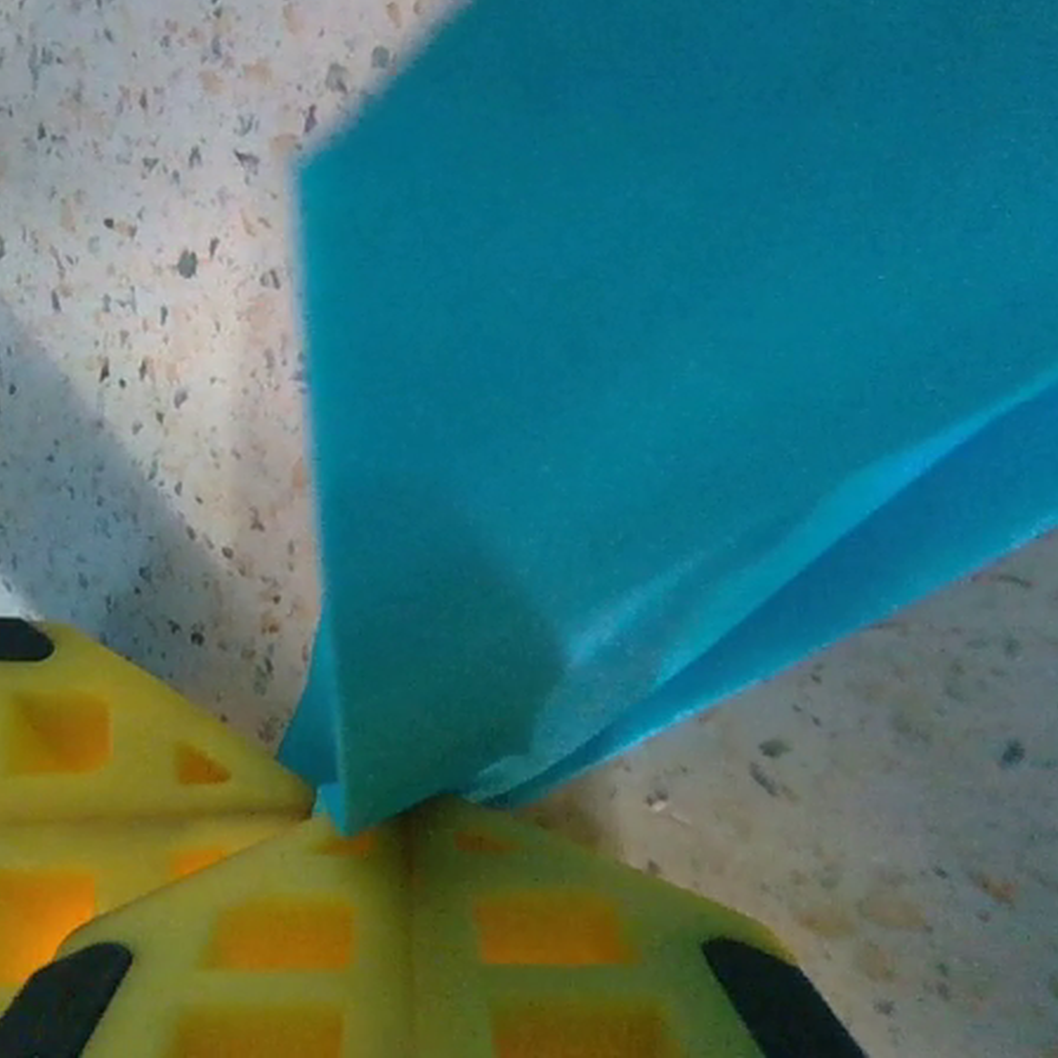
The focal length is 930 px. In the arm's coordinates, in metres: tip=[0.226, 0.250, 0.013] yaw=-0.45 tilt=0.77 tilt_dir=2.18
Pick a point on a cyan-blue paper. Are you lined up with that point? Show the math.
Cyan-blue paper: at (730, 260)
Spot straight below the gripper: (441, 828)
Offset right in the picture ≈ 0.032 m
Offset up in the picture ≈ 0.054 m
Picture right, in the arm's axes = (cos(yaw), sin(yaw)) = (cos(-0.45), sin(-0.45)) = (0.900, -0.435)
Picture up, in the arm's axes = (-sin(yaw), cos(yaw)) = (0.435, 0.900)
Move = offset right * picture right + offset up * picture up = 0.032 * (0.900, -0.435) + 0.054 * (0.435, 0.900) = (0.052, 0.035) m
Goal = tip + move = (0.226, 0.250) + (0.052, 0.035) = (0.278, 0.285) m
Length of the move = sqrt(0.052^2 + 0.035^2) = 0.063 m
Lined up (within 0.02 m)? 0.063 >= 0.02, so no
